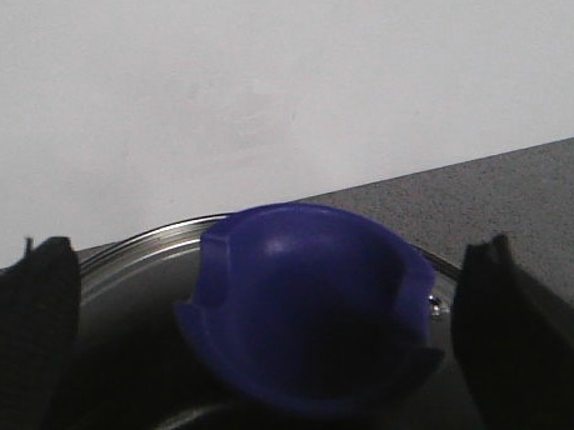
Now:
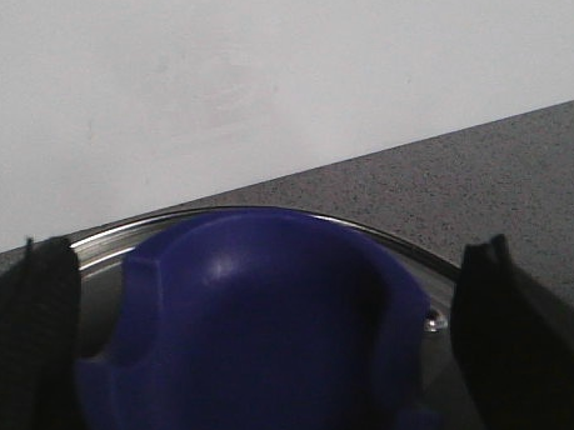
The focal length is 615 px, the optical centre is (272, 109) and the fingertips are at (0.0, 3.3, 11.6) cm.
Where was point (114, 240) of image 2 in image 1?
[157, 239]
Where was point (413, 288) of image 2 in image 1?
[423, 267]
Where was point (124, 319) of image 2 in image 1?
[204, 278]
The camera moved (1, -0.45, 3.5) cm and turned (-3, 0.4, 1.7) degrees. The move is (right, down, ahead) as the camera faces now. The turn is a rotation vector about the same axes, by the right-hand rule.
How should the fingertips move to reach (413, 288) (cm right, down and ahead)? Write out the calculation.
Match in image 1: (423, 267)
Lens distortion: small
Without the rotation = (423, 267) rotated by (3, -0.4, -1.7) degrees = (421, 228)
Parallax in y = 228 - 288 = -60 px
Pixels from centre = 228 - 109 = 119 px
Depth = (focal length * move down - pixels from centre * move ahead) / parallax = (615 * (-0.45) - 119 * 3.5) / (-60) = (-276.75 - 416.5) / (-60) = -693.25 / (-60) = 11.6 cm
Right of the camera = (x - centre x) * depth / focal length = (413 - 272) * 11.6 / 615 = 2.7 cm
Down from the camera = (y - centre y) * depth / focal length = (288 - 109) * 11.6 / 615 = 3.4 cm
Offset = (right, down, depth) - fingertips = (2.7, 3.4, 11.6) - (0.0, 3.3, 11.6) = (2.7, 0.1, 0.0) cm
Between the fingers? maybe
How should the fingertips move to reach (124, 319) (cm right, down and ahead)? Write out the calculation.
Match in image 1: (204, 278)
Lens distortion: small
Without the rotation = (204, 278) rotated by (3, -0.4, -1.7) degrees = (205, 246)
Parallax in x = 205 - 124 = 81 px
Pixels from centre = 205 - 272 = -67 px
Depth = (focal length * move right - pixels from centre * move ahead) / parallax = (615 * 1 - (-67) * 3.5) / 81 = (615 - (-234.5)) / 81 = 849.5 / 81 = 10.5 cm
Right of the camera = (x - centre x) * depth / focal length = (124 - 272) * 10.5 / 615 = -2.5 cm
Down from the camera = (y - centre y) * depth / focal length = (319 - 109) * 10.5 / 615 = 3.6 cm
Offset = (right, down, depth) - fingertips = (-2.5, 3.6, 10.5) - (0.0, 3.3, 11.6) = (-2.5, 0.3, -1.1) cm
Between the fingers? maybe
